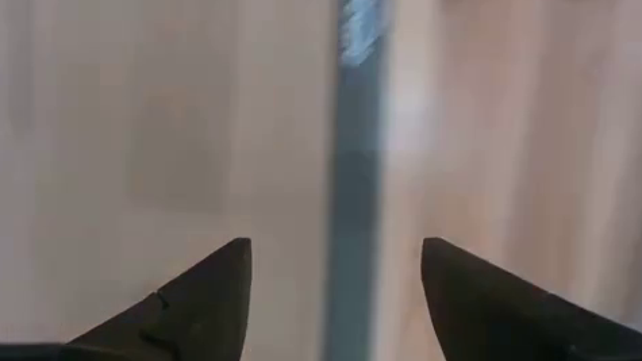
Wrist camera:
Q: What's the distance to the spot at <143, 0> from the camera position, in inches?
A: 7.5 in
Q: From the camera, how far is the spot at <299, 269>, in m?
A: 0.207 m
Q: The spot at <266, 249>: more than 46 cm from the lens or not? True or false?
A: False
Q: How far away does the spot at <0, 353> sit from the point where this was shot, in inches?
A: 1.3 in
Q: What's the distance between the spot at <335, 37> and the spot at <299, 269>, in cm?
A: 10.8 cm
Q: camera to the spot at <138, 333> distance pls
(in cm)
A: 6.0 cm
